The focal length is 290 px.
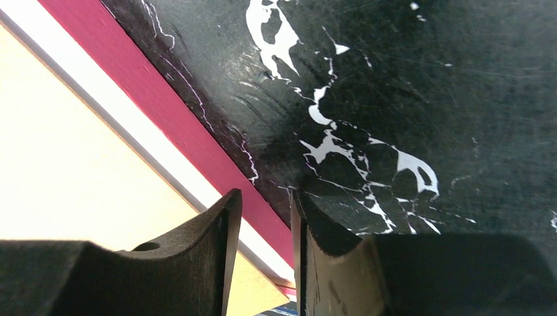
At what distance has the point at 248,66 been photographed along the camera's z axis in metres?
0.105

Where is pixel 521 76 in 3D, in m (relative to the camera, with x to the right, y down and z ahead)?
(0.064, -0.022, 0.074)

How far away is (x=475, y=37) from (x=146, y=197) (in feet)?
0.599

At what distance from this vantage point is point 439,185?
0.370 ft

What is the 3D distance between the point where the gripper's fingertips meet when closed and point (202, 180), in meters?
0.040

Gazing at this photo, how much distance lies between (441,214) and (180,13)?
0.435 feet

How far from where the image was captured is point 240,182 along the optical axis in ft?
0.528

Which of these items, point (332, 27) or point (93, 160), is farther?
point (93, 160)

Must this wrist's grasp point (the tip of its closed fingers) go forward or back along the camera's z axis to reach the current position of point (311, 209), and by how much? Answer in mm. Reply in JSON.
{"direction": "back", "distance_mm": 40}

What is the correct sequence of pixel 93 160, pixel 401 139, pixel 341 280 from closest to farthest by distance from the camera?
pixel 341 280 → pixel 401 139 → pixel 93 160

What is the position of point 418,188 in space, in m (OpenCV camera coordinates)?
(0.058, 0.012, 0.118)

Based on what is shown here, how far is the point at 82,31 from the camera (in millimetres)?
112

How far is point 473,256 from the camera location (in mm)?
33

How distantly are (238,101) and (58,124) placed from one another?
107 mm

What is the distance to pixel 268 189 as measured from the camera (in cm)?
16.4

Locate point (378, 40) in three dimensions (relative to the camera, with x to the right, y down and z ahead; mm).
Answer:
(28, -34, 81)

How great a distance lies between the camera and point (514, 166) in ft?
0.309

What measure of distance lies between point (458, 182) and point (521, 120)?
0.033 meters

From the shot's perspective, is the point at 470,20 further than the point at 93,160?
No

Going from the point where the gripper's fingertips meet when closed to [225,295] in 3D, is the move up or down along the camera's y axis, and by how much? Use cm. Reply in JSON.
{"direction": "down", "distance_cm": 3.5}

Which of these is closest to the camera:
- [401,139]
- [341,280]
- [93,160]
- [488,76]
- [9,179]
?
[341,280]

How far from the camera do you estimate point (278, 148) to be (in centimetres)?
13.3

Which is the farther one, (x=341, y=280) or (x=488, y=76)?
(x=488, y=76)

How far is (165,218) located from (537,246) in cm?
20.0

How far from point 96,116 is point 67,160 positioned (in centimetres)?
4.7

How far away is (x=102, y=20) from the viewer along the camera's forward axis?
110 millimetres

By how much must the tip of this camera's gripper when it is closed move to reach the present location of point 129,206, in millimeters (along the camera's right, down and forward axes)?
(-92, 13, 40)
